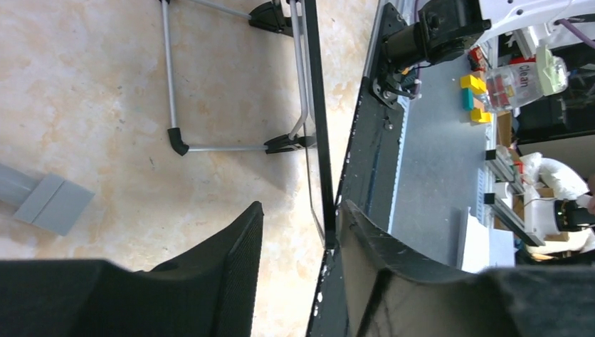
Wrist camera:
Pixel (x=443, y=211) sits 0.617m from the camera.
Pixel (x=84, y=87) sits 0.238m from the camera.
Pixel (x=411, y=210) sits 0.534m from the camera.
